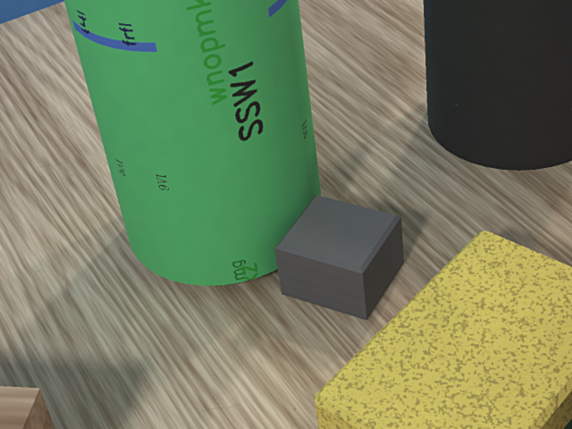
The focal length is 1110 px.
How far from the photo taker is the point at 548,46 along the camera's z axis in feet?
1.337

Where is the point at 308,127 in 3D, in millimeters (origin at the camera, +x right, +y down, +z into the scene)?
(8, -31, 395)

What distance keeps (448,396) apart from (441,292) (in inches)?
1.72

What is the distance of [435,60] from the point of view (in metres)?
0.439

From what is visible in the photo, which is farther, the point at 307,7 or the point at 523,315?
the point at 307,7

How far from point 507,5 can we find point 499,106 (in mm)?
44

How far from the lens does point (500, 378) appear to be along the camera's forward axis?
333 millimetres

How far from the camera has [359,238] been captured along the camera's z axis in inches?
15.22

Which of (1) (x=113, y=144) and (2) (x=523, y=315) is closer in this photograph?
(2) (x=523, y=315)

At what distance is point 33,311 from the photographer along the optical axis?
1.357ft

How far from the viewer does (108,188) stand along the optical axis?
466 millimetres

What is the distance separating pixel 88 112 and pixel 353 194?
0.141 metres

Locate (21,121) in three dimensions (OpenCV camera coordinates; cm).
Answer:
(-12.2, -4.3, 51.2)

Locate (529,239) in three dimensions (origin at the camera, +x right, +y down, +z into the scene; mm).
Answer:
(90, 9, 413)

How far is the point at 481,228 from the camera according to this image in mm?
421

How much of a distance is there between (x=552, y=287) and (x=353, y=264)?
0.066 metres

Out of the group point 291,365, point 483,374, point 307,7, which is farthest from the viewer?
point 307,7

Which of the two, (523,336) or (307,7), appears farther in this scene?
(307,7)

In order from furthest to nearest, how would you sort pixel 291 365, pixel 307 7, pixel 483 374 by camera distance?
pixel 307 7, pixel 291 365, pixel 483 374

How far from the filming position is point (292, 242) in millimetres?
389

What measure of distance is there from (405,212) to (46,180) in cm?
15.5

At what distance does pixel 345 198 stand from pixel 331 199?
40 mm

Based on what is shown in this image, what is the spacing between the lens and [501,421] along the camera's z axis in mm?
320
